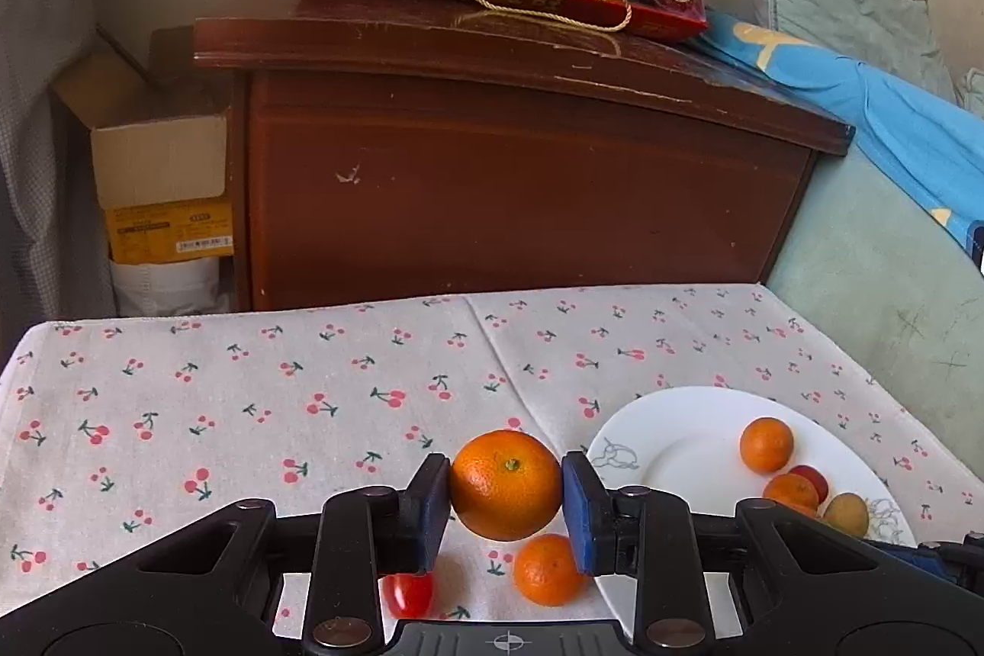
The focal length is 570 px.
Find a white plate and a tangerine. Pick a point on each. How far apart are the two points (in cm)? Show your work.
White plate: pixel (672, 440), depth ≈ 29.0 cm
Tangerine: pixel (503, 477), depth ≈ 13.3 cm
Difference in the image plane ≈ 9.0 cm
Depth difference = 29.0 - 13.3 = 15.7 cm
Straight-line distance = √(difference in the image plane² + depth difference²) = √(9.0² + 15.7²) = 18.1 cm
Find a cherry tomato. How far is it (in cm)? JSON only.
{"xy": [405, 591], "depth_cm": 18.9}
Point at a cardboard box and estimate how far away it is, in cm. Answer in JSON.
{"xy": [155, 127], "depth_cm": 36.7}
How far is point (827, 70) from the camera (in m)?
0.421
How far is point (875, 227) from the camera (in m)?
0.391
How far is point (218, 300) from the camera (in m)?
0.485
